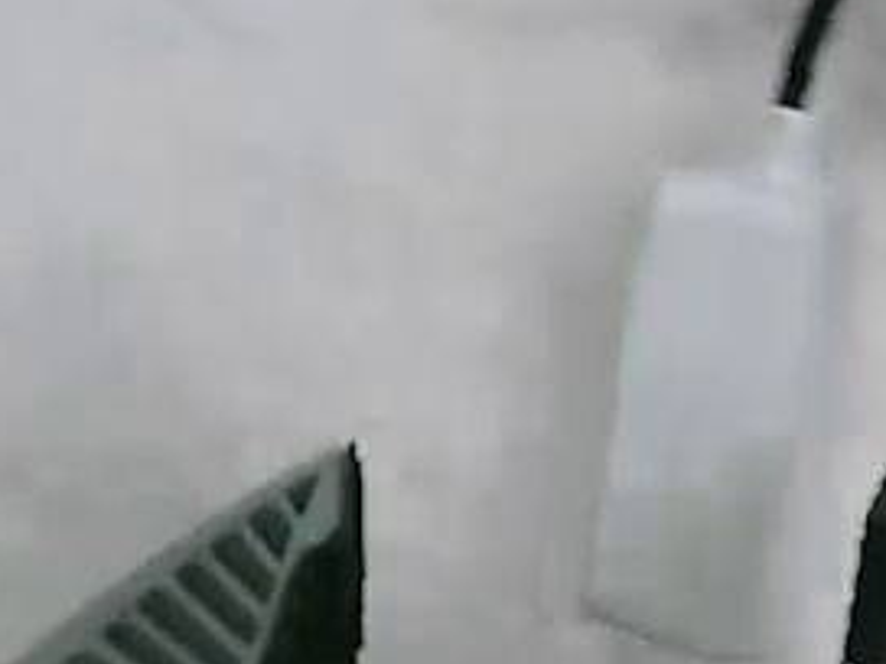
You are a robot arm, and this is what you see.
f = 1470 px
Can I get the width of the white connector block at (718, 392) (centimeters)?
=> 2.4cm wide.
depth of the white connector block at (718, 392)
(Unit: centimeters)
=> I'd estimate 16.7cm.
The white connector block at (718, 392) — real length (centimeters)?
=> About 6.3cm, I think.
